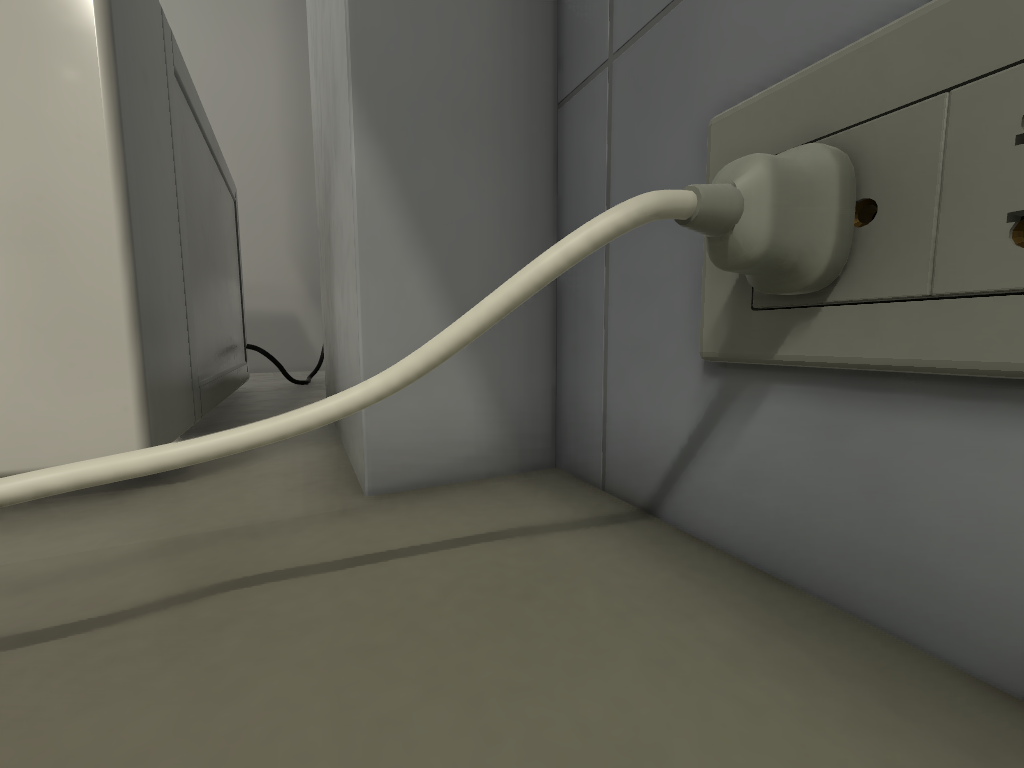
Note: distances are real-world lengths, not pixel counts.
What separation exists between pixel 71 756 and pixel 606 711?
92mm

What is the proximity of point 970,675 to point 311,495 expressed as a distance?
0.694 ft

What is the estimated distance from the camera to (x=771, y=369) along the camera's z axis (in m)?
0.126

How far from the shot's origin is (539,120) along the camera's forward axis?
0.214m

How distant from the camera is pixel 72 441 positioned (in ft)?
0.618

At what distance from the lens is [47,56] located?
0.572 ft

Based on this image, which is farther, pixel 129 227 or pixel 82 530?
pixel 129 227

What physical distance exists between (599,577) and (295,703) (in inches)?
3.15

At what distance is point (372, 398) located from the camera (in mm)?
98

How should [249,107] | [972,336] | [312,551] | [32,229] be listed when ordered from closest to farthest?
[972,336]
[312,551]
[32,229]
[249,107]

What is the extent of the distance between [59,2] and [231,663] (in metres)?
0.254

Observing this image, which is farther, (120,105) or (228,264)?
(228,264)

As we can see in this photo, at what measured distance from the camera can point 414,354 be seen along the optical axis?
9.6cm

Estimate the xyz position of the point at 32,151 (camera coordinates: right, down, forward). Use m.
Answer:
(-0.190, -0.092, 0.175)

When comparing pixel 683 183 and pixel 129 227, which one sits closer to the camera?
pixel 683 183

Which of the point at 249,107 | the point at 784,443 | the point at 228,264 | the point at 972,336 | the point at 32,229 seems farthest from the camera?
the point at 249,107

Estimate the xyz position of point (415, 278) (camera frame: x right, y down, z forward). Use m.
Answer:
(-0.043, -0.047, 0.195)

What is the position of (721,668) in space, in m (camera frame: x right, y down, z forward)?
(0.044, 0.060, 0.093)

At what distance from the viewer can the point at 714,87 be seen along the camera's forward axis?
13.8cm

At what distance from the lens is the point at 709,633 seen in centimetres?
10.4

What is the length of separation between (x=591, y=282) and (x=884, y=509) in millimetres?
133

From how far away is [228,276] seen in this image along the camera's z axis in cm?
48.1

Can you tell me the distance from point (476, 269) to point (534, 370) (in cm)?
5.7
